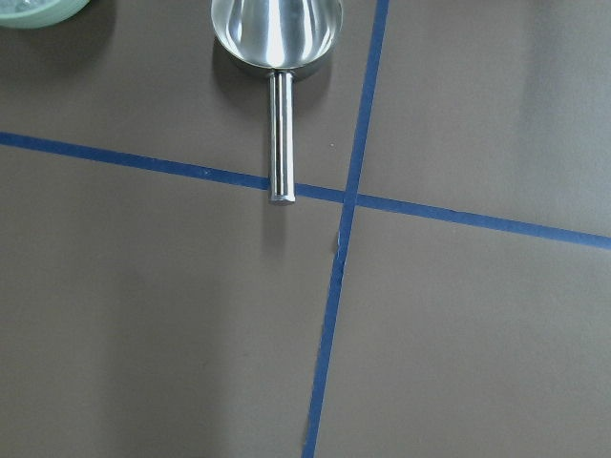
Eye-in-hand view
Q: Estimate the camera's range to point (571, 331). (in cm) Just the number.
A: 38.0
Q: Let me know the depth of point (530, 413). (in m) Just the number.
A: 0.375
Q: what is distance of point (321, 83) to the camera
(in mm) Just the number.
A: 367
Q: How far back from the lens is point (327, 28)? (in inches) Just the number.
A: 13.3
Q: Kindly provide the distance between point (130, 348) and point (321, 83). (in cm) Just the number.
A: 26.5
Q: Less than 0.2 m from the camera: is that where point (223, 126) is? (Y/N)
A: N.
